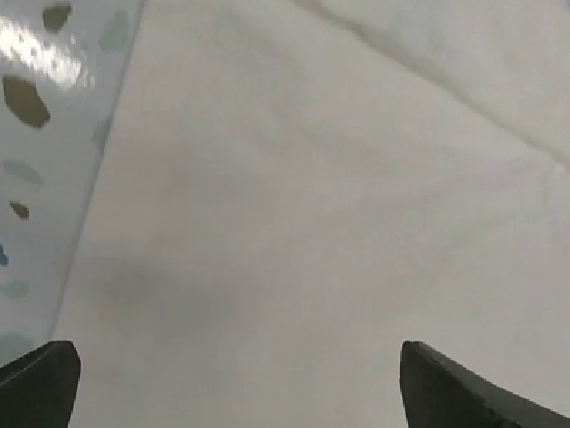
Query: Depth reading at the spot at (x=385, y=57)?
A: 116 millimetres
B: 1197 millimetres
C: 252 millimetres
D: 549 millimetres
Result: C
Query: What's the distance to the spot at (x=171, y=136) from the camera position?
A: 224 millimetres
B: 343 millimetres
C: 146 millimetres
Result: A
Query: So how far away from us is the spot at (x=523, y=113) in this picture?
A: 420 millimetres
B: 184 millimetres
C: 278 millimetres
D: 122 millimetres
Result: C
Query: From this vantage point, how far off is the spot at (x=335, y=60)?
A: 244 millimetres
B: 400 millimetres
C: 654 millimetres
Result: A
